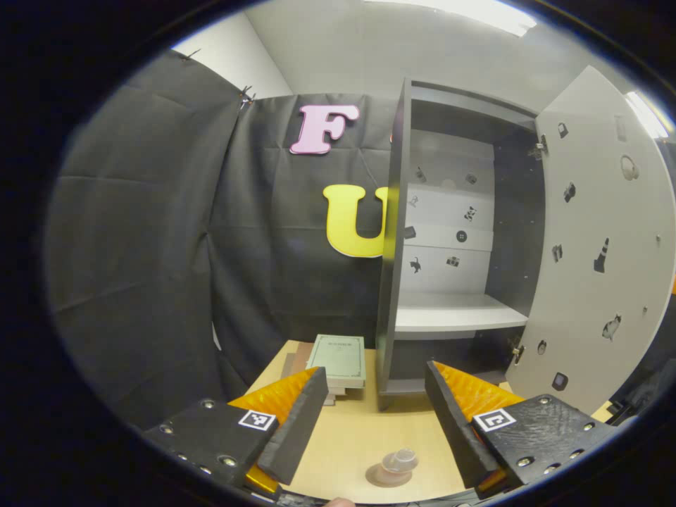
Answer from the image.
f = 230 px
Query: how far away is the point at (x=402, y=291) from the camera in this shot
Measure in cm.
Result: 72.0 cm
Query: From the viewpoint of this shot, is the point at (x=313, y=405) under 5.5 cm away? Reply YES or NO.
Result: NO
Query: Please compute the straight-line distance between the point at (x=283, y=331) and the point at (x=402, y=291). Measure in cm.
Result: 60.6 cm
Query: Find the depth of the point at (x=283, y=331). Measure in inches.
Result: 38.5 in
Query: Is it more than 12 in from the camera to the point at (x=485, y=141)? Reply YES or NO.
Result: YES
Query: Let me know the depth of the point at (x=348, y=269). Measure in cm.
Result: 92.4 cm
